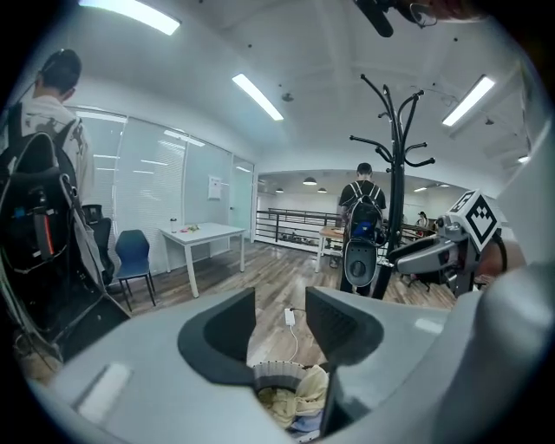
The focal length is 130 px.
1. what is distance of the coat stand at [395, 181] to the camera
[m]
0.370 m
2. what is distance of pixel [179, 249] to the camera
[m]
1.896 m
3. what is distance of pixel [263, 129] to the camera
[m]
2.881 m
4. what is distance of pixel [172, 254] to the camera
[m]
1.772 m
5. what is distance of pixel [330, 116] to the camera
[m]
2.468 m
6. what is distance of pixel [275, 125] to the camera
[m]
2.721 m
